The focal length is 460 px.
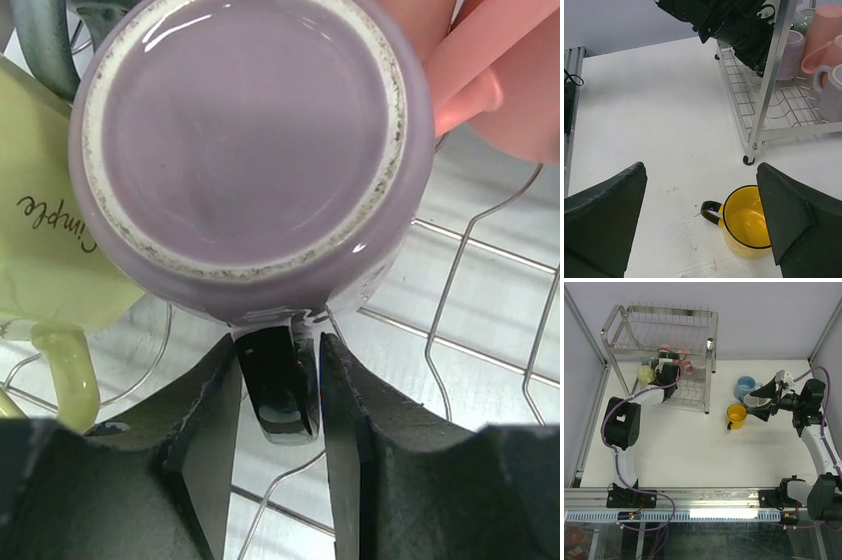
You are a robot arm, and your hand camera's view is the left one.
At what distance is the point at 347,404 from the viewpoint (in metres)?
0.087

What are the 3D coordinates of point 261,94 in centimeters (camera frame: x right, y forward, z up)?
(-0.4, 9.4, 3.8)

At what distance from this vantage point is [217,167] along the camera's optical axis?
9.4cm

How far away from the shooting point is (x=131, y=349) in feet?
0.725

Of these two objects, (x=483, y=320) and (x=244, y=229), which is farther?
(x=483, y=320)

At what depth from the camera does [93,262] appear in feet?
0.441

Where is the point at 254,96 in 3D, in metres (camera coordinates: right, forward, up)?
(-0.005, 0.094, 0.038)

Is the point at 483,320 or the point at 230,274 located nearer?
the point at 230,274

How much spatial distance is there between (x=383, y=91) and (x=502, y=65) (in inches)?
2.87

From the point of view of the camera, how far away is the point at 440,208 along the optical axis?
0.725 ft

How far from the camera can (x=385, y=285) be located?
218 mm

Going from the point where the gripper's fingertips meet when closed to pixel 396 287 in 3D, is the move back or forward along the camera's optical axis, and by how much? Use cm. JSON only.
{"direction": "forward", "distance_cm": 6.8}

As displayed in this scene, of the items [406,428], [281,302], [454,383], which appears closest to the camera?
[406,428]

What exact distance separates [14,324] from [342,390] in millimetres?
92

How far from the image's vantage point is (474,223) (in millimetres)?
219

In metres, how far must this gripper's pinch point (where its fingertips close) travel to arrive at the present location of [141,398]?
0.103

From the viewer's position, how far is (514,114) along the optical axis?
149 millimetres

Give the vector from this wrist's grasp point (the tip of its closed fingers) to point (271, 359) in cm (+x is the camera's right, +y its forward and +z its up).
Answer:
(-0.3, -4.1, 0.1)

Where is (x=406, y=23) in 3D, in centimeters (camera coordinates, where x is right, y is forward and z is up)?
(3.2, 11.6, 6.5)

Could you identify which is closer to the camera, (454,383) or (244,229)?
(244,229)

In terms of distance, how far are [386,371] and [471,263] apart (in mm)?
65

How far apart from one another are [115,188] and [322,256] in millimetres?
45

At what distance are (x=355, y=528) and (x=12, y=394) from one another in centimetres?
20.8

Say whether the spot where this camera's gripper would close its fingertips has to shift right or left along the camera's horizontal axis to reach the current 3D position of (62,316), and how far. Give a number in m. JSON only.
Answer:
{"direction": "left", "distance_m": 0.067}

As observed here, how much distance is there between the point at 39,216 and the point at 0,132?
0.020 metres

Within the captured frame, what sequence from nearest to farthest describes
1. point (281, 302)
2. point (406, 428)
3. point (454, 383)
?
point (406, 428) < point (281, 302) < point (454, 383)

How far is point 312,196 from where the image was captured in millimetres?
91
